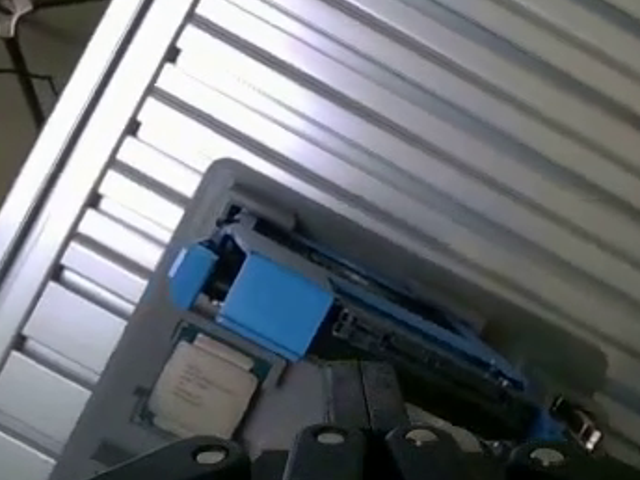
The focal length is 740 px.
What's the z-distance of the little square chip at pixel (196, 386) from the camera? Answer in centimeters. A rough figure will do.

34 centimeters.

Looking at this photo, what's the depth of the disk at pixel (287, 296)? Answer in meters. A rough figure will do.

0.20 meters.

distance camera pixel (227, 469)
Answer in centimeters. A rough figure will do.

10 centimeters.

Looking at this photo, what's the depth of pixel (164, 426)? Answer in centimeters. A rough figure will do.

35 centimeters.

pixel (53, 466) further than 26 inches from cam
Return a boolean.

False

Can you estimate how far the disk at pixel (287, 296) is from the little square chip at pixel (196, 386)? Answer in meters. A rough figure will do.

0.16 meters.

